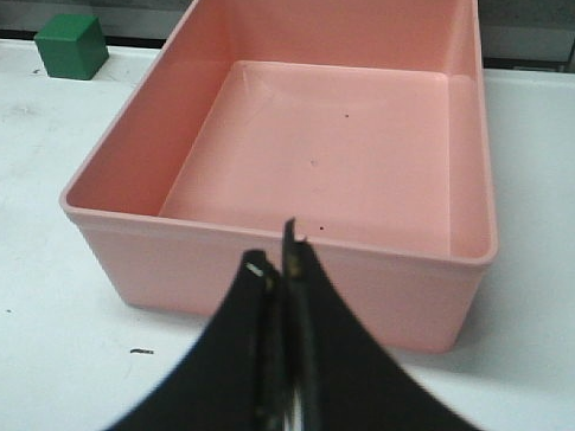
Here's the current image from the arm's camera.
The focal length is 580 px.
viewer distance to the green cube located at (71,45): 0.588 metres.
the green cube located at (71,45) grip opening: 0.064 metres.
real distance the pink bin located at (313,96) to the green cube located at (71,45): 0.248 metres.
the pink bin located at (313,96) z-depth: 0.560 metres.
